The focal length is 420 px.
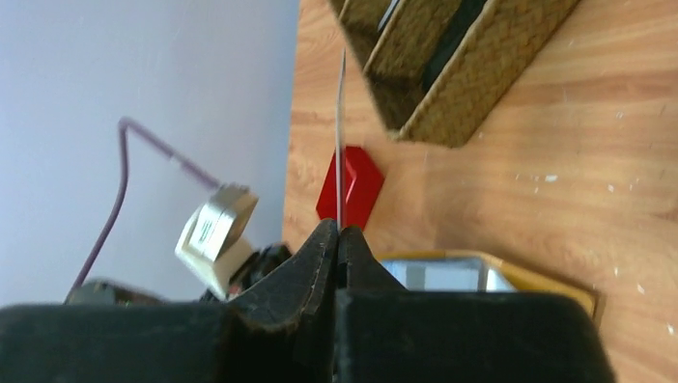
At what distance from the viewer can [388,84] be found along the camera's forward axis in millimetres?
363

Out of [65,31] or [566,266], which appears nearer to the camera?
[566,266]

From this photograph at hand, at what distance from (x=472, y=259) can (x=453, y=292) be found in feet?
0.879

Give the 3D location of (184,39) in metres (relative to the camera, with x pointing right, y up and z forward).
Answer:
(-0.250, 0.249, 0.676)

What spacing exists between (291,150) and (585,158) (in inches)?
20.63

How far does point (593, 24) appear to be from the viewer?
0.231m

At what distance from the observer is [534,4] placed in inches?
9.03

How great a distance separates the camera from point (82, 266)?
67.2 centimetres

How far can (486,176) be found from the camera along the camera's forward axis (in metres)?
0.306

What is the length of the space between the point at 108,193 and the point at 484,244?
0.598 m

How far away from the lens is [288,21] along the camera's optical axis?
2.405 ft

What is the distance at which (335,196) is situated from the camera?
493 millimetres

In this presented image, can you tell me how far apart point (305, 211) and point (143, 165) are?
0.280 meters

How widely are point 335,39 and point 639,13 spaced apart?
40.0cm

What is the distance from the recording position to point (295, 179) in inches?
26.85

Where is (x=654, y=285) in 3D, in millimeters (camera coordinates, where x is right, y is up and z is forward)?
(159, -47, 202)

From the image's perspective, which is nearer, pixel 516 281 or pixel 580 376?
pixel 580 376

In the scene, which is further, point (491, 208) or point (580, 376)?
point (491, 208)

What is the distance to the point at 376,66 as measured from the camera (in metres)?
0.347

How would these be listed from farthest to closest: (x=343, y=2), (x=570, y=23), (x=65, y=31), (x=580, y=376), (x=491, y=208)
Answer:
(x=65, y=31), (x=343, y=2), (x=491, y=208), (x=570, y=23), (x=580, y=376)

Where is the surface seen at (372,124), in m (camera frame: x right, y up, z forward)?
(0.038, 0.074, 0.460)

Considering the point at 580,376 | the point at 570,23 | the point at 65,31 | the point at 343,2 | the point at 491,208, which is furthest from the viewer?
the point at 65,31

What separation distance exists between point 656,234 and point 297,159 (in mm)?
528
